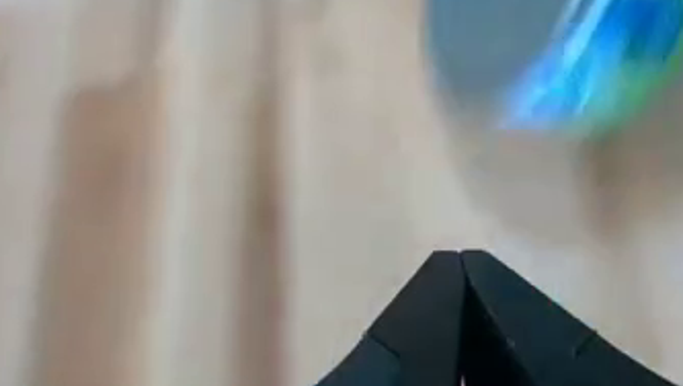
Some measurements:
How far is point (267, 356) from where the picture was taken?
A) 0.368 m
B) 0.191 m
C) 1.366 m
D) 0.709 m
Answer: B
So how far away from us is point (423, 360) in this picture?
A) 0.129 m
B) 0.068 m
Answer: B
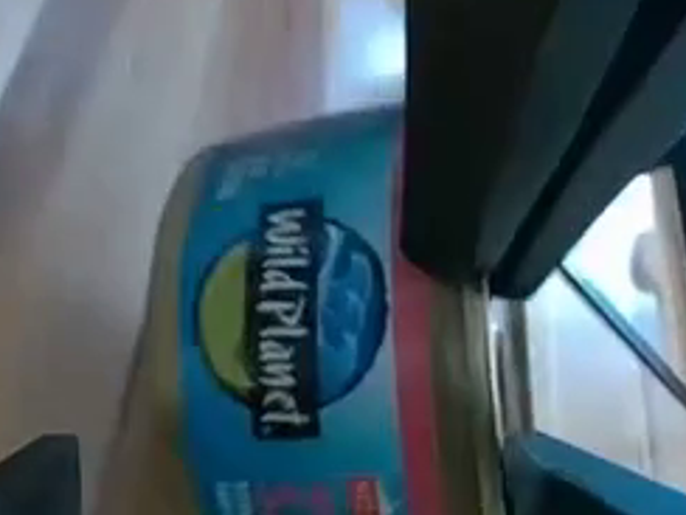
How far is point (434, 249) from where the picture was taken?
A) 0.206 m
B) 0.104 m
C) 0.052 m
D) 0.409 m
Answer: B
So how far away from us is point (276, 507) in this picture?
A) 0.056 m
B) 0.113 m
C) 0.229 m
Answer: B
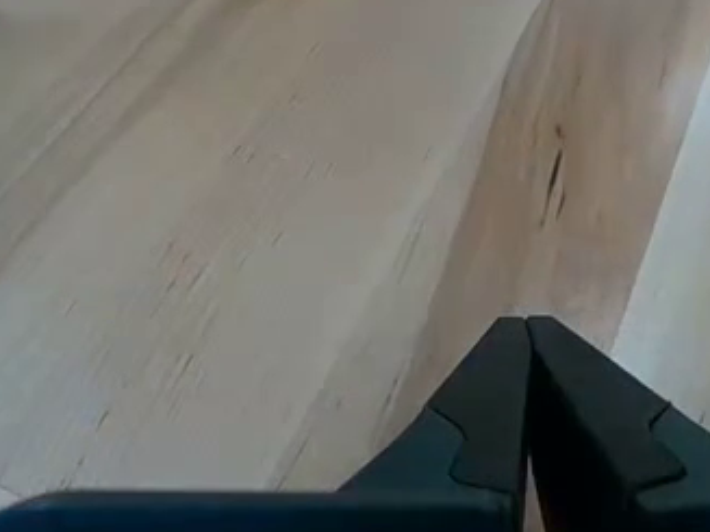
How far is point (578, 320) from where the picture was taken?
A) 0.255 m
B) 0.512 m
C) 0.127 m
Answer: C
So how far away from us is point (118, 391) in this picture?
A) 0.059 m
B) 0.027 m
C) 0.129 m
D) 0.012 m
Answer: C
